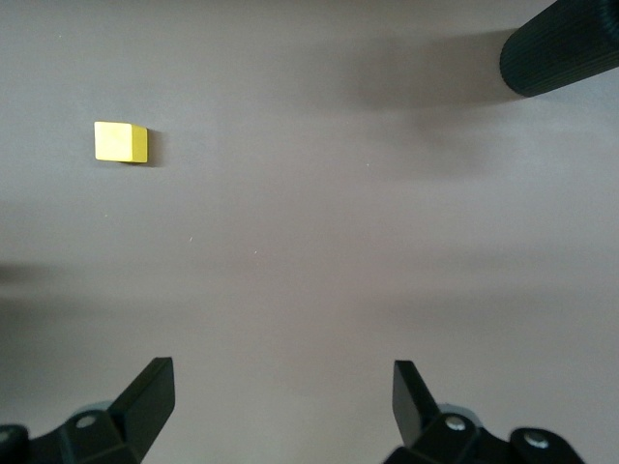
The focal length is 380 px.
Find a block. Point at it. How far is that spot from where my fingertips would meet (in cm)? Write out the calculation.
Where the fingertips would meet: pixel (287, 369), depth ≈ 16.4 cm
Block: pixel (121, 143), depth ≈ 48.5 cm
Ahead = object depth − fingertip depth = 48.5 − 16.4 = 32.1 cm
Right of the fingertips ≈ -23.8 cm
Down from the fingertips ≈ -17.7 cm
Distance = √(ahead² + right² + down²) = √(32.1² + (-23.8)² + (-17.7)²) = 43.7 cm
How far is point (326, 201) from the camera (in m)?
0.543
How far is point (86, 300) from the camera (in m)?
0.570
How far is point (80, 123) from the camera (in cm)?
53.1
